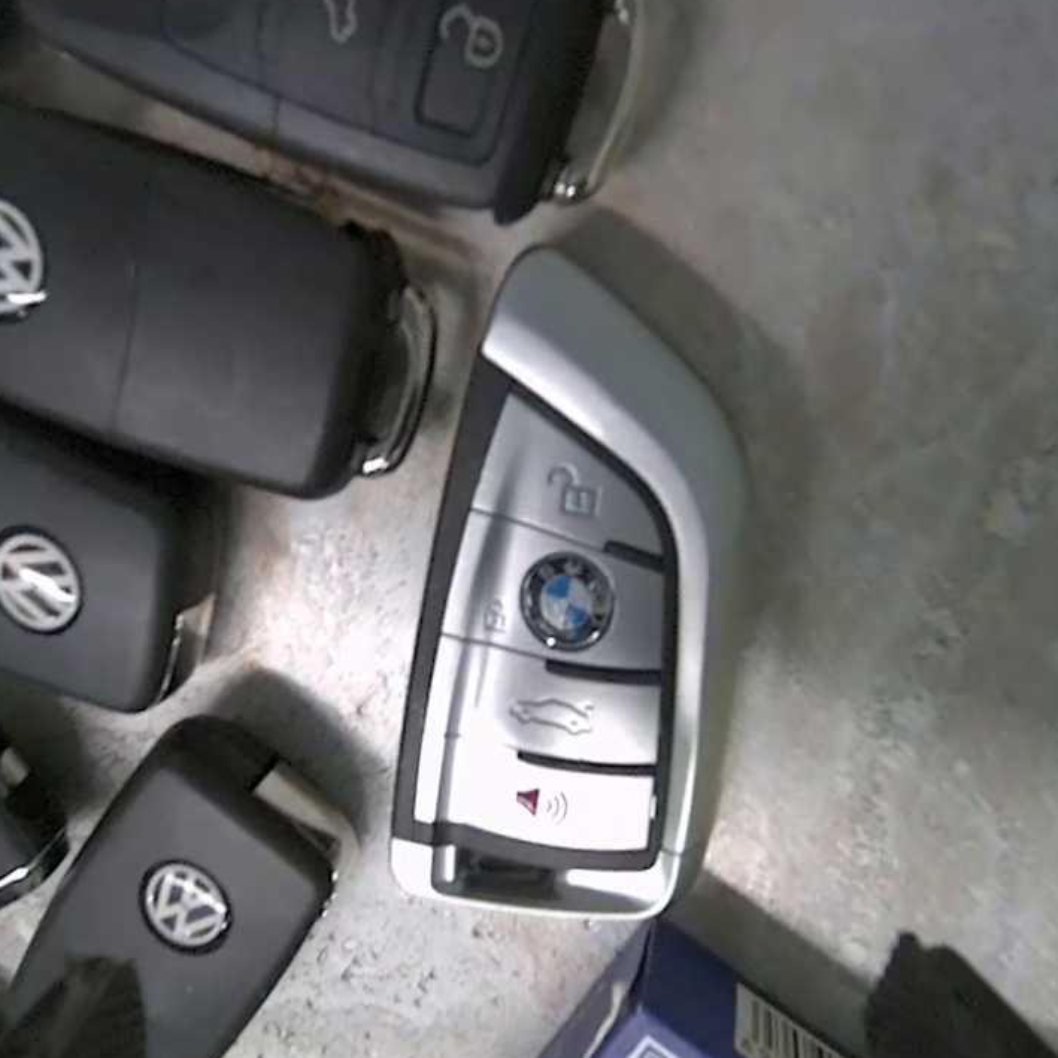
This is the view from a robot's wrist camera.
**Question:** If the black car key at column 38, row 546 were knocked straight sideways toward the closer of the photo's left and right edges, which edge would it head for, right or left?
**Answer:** left

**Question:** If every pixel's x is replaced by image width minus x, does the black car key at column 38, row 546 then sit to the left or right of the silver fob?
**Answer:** right

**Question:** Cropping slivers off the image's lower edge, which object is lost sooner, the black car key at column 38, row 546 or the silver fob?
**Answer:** the silver fob

